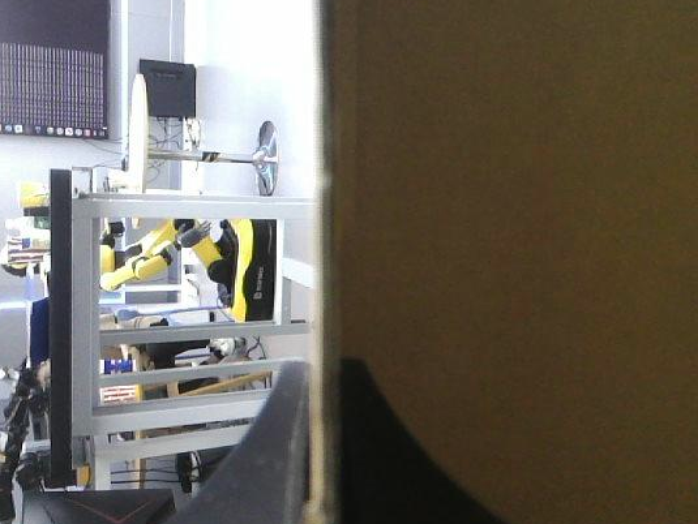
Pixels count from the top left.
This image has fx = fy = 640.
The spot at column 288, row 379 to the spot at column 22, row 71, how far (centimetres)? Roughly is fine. 433 centimetres
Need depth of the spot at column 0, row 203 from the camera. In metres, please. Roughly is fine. About 3.87 metres.
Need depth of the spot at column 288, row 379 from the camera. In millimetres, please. I'd estimate 107 millimetres.
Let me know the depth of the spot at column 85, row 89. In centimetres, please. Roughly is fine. It's about 396 centimetres away.
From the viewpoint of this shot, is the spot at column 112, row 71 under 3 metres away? No
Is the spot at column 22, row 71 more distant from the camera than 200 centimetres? Yes
